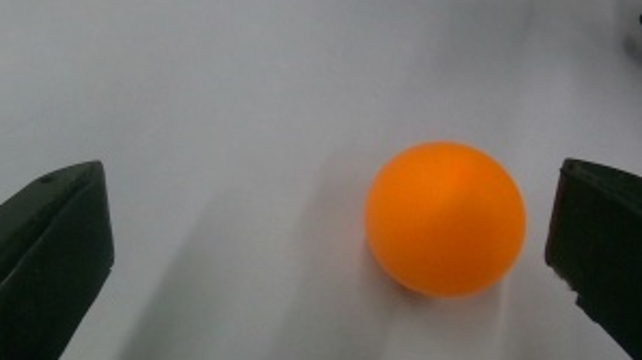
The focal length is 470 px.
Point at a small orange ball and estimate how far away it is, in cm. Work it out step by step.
Pixel: (444, 218)
Edge pixels: (365, 219), (524, 219)
Size in the image = 524 - 365 = 159 px
Physical size: about 3.8 cm
Distance from the camera = focal length * physical size / size in the image = 470 * 3.8 / 159 = 11.2 cm
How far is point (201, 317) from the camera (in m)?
0.122
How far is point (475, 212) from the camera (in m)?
0.108
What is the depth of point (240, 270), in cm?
13.1
